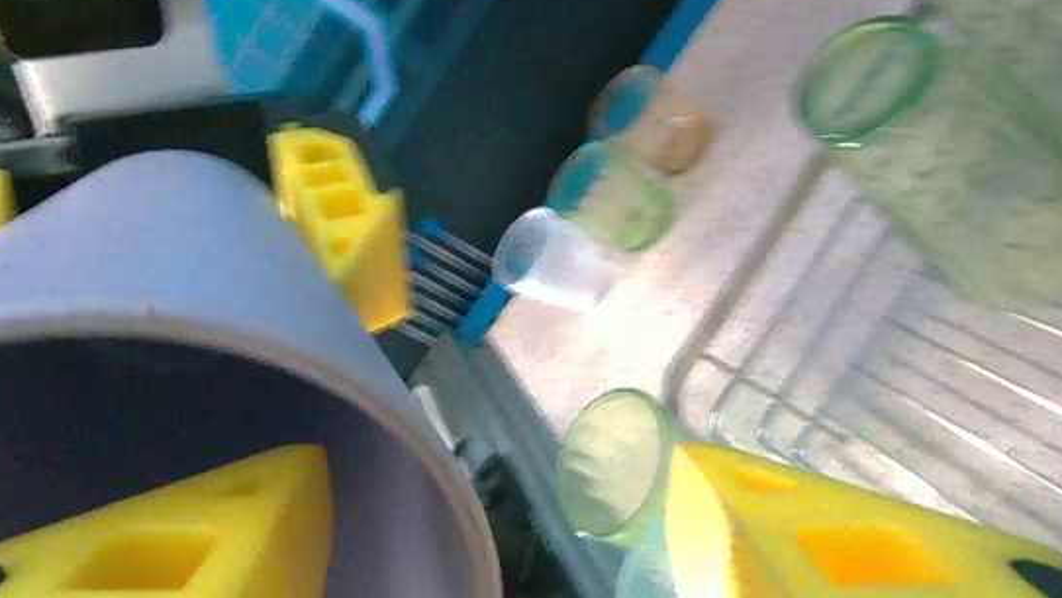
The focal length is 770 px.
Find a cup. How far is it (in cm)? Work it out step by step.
Position in the image: (547, 259)
Endpoints: (504, 233), (602, 296)
Span in pixels = √((602 - 504)² + (296 - 233)²) = 117 px
Real span ≈ 9.8 cm
Depth = focal length · real span / span in pixels = 770 · 9.8 / 117 = 64.5 cm
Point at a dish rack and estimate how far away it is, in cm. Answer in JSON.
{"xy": [843, 365], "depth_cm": 44.0}
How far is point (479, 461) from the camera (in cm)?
67.2
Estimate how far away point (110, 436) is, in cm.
13.6
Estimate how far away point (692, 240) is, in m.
0.599
